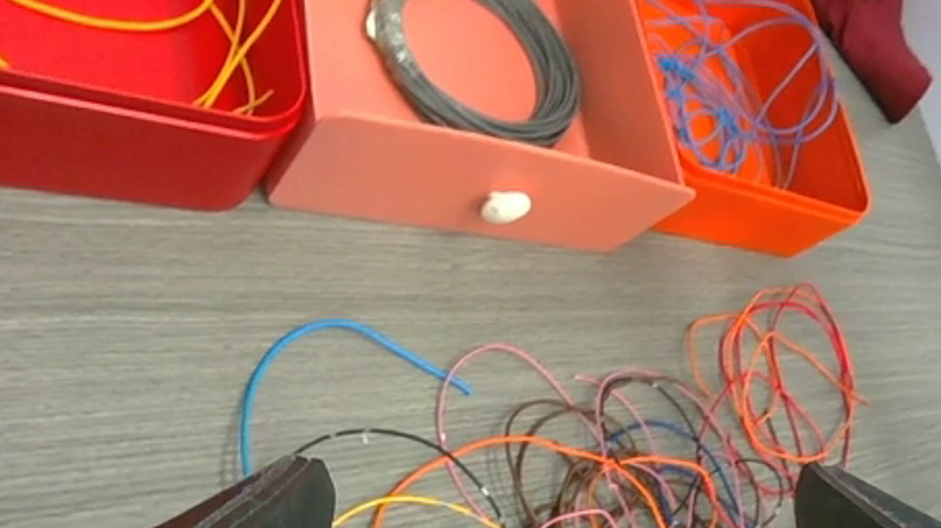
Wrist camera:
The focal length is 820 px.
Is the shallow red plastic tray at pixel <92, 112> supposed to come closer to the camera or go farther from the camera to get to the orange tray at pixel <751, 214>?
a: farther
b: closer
a

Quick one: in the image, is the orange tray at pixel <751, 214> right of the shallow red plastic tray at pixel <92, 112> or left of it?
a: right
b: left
a

